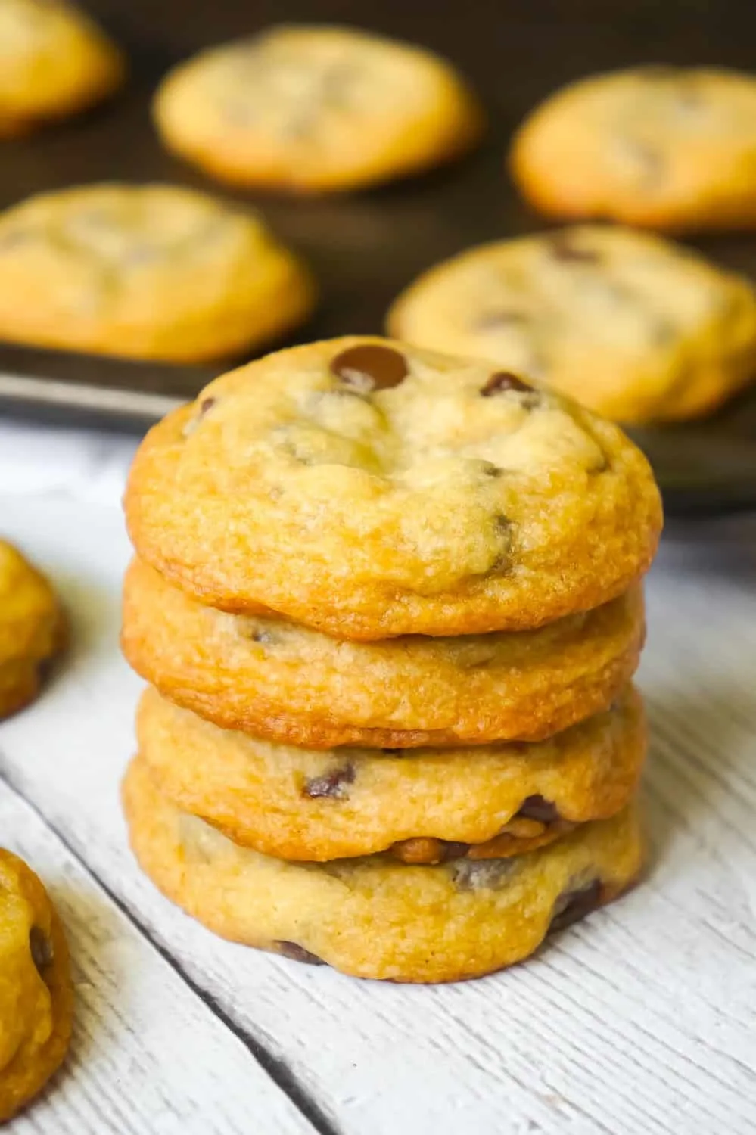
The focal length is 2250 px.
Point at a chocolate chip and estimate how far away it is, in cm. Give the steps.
Pixel: (370, 367)
Endpoints: (331, 365), (409, 370)
Size in the image = sqrt((409 - 331)**2 + (370 - 365)**2) = 78 px
True size ~ 1.0 cm
Depth = focal length * true size / size in the image = 2250 * 1.0 / 78 = 28.8 cm
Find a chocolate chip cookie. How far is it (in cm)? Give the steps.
Pixel: (390, 496)
Endpoints: (131, 478), (658, 514)
Size in the image = sqrt((658 - 131)**2 + (514 - 478)**2) = 528 px
True size ~ 6.5 cm
Depth = focal length * true size / size in the image = 2250 * 6.5 / 528 = 27.7 cm
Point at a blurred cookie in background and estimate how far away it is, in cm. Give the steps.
Pixel: (315, 110)
Endpoints: (154, 110), (479, 110)
Size in the image = 479 - 154 = 325 px
True size ~ 7.0 cm
Depth = focal length * true size / size in the image = 2250 * 7.0 / 325 = 48.5 cm
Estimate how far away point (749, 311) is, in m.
0.422
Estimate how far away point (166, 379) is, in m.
0.381
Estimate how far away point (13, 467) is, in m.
0.397
